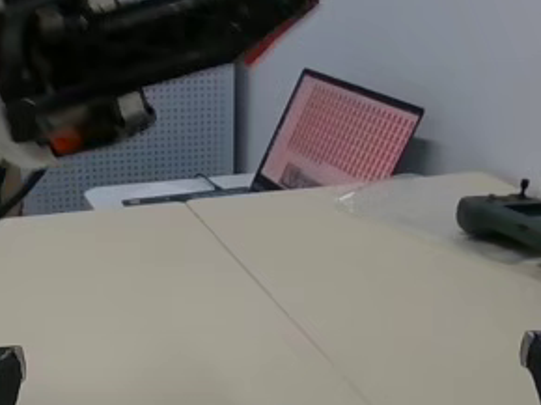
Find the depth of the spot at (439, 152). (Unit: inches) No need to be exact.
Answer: 41 in
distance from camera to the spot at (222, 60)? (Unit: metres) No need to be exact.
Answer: 0.24 m
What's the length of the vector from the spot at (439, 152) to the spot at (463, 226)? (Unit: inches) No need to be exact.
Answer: 12 in
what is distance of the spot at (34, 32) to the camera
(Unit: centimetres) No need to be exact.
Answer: 25 cm
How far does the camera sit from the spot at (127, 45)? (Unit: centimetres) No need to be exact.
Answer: 24 cm
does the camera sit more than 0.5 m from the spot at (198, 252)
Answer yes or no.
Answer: yes
